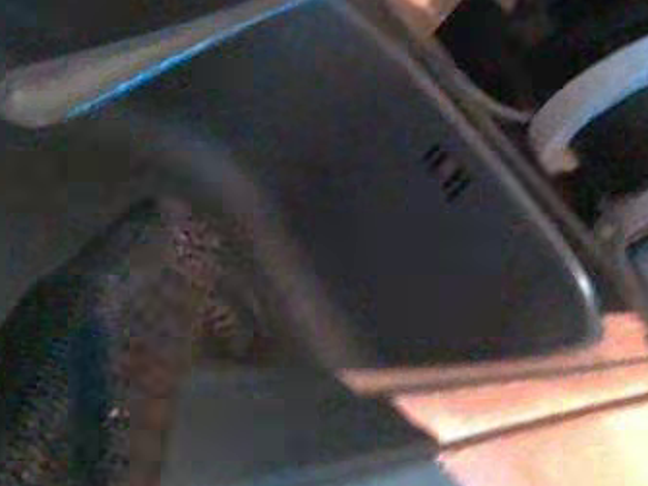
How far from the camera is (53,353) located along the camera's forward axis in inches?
2.72

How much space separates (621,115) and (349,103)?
37.7cm

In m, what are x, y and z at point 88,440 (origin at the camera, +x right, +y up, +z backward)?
(-0.020, -0.017, -0.071)

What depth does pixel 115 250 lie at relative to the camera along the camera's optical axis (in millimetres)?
83

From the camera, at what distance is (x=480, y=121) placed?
1.810ft

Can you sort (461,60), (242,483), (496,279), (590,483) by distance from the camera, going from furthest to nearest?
(461,60), (496,279), (590,483), (242,483)

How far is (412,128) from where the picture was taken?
549 millimetres

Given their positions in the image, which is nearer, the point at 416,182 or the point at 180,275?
the point at 180,275

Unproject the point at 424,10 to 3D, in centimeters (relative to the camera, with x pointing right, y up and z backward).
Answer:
(8.5, 19.6, -64.7)

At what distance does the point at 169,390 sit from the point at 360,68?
1.631 feet

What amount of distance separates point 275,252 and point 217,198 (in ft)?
0.195

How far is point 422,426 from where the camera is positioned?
215 millimetres

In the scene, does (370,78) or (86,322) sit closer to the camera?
(86,322)

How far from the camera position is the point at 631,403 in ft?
1.077

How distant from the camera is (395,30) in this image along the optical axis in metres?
0.587

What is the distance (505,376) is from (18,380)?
220mm

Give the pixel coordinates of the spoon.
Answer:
(146, 57)

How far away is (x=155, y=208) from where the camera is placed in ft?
0.308
